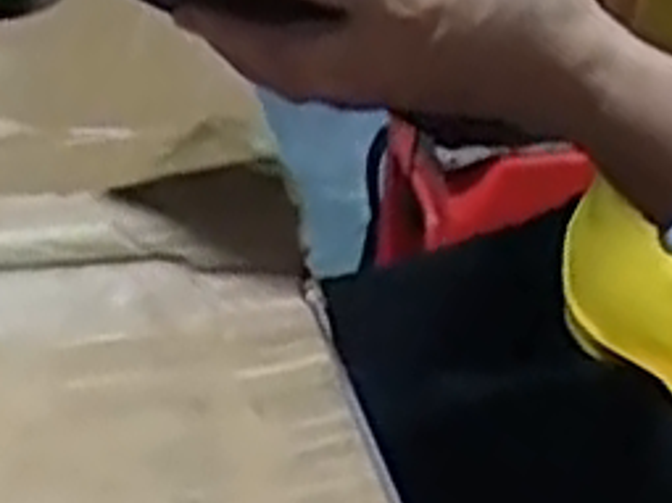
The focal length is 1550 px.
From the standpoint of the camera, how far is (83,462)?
0.52 metres

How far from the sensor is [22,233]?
0.62m

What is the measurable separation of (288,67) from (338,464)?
17.8cm

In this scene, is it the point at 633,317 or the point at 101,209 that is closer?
the point at 101,209

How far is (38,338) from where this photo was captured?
602mm

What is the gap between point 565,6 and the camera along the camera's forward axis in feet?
1.98

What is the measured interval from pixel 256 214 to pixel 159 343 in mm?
81

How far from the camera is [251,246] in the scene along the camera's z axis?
639 millimetres

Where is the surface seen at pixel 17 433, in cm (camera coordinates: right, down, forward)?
(-11.0, 6.3, 52.8)

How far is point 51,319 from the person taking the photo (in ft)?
1.99

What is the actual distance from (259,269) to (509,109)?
0.12m

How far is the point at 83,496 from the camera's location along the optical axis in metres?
0.50

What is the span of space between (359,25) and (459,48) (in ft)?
0.13

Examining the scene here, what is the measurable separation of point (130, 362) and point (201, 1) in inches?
5.60

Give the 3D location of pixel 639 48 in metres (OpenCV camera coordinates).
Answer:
(0.115, -0.077, 0.600)

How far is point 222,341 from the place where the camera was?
0.60 meters

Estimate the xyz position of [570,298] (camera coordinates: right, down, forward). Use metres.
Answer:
(0.130, 0.027, 0.864)

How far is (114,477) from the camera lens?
512 millimetres

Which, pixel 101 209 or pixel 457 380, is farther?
pixel 457 380

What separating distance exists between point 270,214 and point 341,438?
0.14 m
